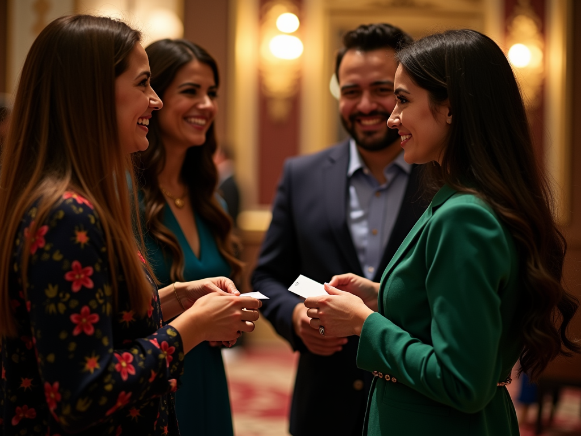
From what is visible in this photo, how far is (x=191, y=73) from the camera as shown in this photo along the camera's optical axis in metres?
2.23

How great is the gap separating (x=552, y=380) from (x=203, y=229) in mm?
2943

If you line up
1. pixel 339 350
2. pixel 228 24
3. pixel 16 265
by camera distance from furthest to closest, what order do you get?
pixel 228 24 > pixel 339 350 > pixel 16 265

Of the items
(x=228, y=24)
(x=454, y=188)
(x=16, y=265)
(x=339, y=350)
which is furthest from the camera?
(x=228, y=24)

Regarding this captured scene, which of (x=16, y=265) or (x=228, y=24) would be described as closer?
(x=16, y=265)

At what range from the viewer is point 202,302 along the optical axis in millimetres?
1452

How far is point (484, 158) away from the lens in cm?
135

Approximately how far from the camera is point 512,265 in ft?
4.30

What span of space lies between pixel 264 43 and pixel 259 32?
132 mm

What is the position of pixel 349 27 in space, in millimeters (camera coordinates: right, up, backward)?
(641, 2058, -6449)

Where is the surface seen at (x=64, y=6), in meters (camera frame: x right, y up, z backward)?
(-2.37, 2.22, -6.26)

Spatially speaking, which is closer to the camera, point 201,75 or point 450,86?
point 450,86

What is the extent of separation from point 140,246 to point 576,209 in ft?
20.3

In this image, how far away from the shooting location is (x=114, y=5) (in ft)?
19.9

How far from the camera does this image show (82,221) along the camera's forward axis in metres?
1.16

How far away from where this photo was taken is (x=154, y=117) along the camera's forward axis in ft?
7.29

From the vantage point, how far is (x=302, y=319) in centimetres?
205

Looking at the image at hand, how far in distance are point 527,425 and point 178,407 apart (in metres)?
3.28

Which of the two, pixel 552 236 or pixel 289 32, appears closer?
pixel 552 236

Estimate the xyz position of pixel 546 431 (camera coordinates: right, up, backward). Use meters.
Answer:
(1.78, -1.49, -4.15)

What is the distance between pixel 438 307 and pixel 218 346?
0.98 meters

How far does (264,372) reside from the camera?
17.9ft

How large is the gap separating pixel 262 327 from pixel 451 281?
547cm
